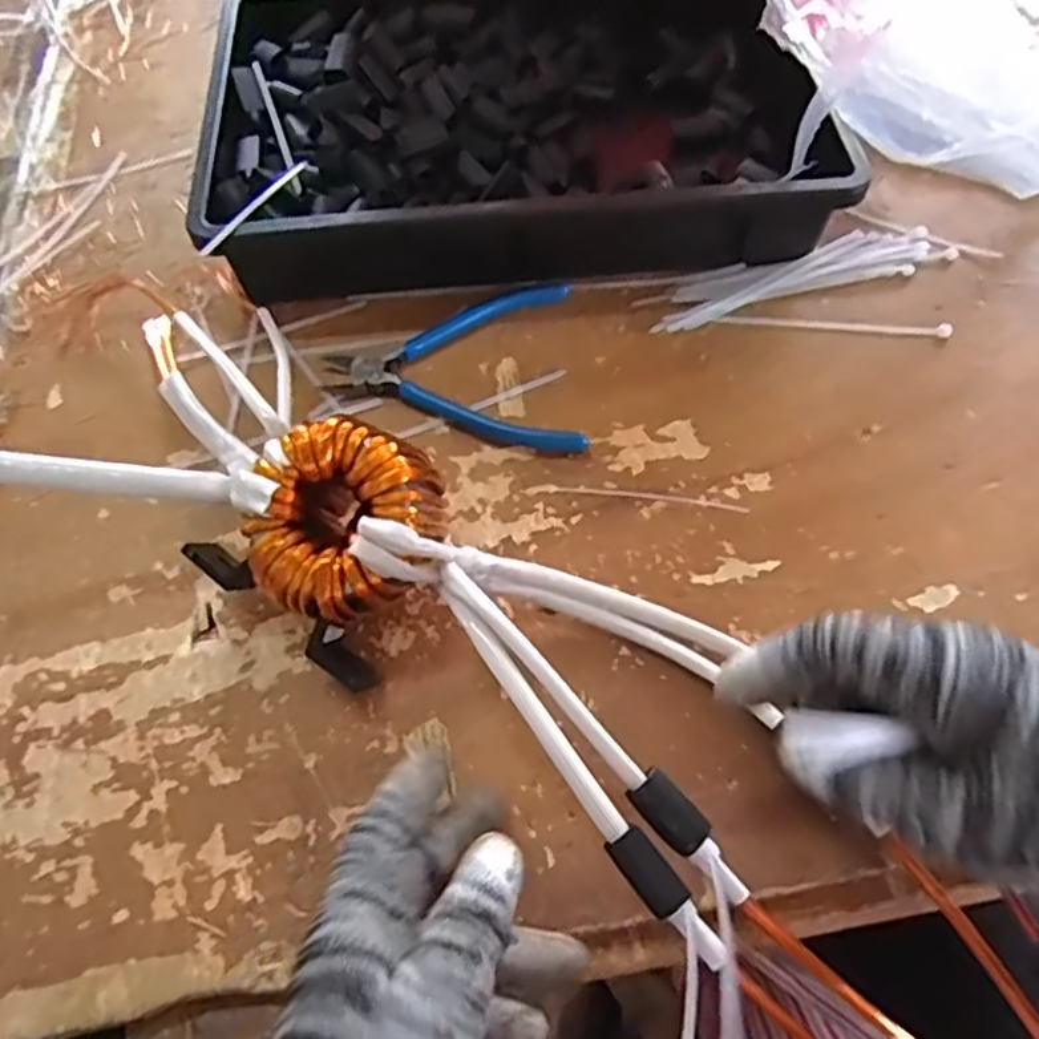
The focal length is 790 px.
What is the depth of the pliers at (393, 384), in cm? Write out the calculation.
Edges: (324, 359), (589, 445)
Physical size across the line of sight ≈ 15.5 cm
Size in the image = sqrt((589 - 324)^2 + (445 - 359)^2) = 279 px
Distance = focal length * physical size / size in the image = 790 * 15.5 / 279 = 43.9 cm
